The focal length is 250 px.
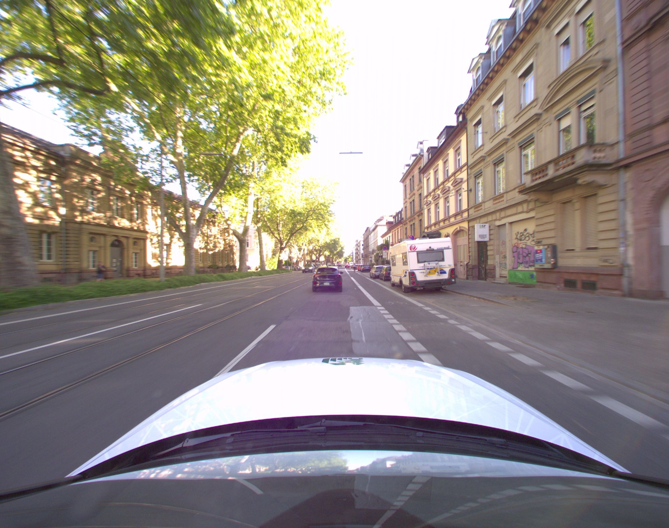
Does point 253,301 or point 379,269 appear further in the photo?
point 379,269

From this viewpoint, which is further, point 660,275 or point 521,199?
point 521,199

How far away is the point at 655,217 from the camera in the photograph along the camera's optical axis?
781 cm

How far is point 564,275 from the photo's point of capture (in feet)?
35.7

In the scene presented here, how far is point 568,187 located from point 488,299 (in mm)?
5919

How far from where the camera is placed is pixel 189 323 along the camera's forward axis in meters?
6.45

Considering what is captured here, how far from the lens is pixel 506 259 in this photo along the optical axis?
15213mm

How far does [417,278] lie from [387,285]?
643 cm

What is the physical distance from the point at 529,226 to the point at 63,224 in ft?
110

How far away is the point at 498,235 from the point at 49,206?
33.2 meters

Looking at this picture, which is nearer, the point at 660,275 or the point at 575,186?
the point at 660,275

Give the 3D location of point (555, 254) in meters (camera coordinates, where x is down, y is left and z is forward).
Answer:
(-0.33, -9.51, 11.02)

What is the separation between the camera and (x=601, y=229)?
910 centimetres

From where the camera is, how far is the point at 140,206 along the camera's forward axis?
90.6 feet

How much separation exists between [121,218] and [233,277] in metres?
12.5

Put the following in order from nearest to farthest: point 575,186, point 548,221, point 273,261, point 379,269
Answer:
point 575,186, point 548,221, point 379,269, point 273,261

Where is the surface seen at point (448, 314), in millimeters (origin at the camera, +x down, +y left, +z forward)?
(1604, -3465, 7892)

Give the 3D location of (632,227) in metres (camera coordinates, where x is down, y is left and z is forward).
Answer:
(-1.15, -9.61, 8.21)

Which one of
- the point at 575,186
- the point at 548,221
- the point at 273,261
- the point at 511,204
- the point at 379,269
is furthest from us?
the point at 273,261

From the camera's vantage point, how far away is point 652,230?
7.80 metres

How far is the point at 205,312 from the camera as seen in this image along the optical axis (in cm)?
810

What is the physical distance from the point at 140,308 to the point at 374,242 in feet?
237

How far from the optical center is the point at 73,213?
20.8m
